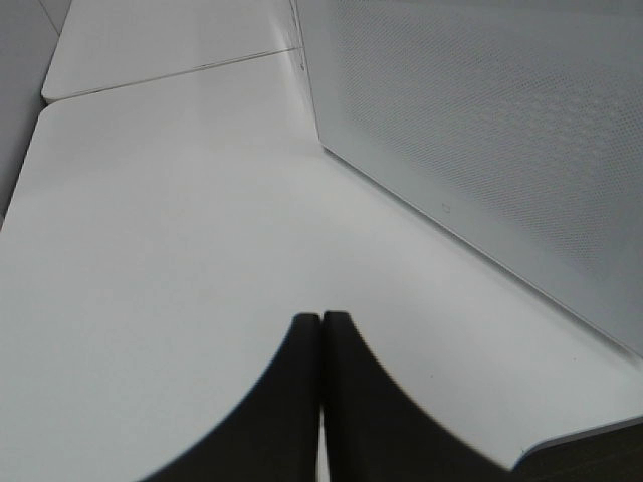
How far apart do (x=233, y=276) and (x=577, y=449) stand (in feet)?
0.94

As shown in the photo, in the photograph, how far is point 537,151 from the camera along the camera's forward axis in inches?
11.79

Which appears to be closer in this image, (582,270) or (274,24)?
(582,270)

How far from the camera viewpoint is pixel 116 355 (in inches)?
15.89

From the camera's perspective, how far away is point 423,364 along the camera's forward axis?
363 millimetres

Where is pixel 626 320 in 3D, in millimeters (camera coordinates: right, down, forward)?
(196, 65, 320)

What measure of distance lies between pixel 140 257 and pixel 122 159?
6.31 inches

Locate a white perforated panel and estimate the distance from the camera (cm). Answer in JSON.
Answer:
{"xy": [482, 132], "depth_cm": 32.7}

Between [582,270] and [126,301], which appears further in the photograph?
[126,301]

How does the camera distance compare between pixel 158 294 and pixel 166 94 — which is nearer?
pixel 158 294

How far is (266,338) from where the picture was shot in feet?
1.29

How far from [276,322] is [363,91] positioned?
0.20 metres

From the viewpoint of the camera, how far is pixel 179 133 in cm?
59.5

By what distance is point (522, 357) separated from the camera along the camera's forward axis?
1.171 feet

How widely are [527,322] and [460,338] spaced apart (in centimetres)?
5.2

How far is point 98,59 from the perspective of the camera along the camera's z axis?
2.433ft

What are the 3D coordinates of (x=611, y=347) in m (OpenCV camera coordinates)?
(0.206, 0.091, 0.353)

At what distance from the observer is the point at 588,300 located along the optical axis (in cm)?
33.9
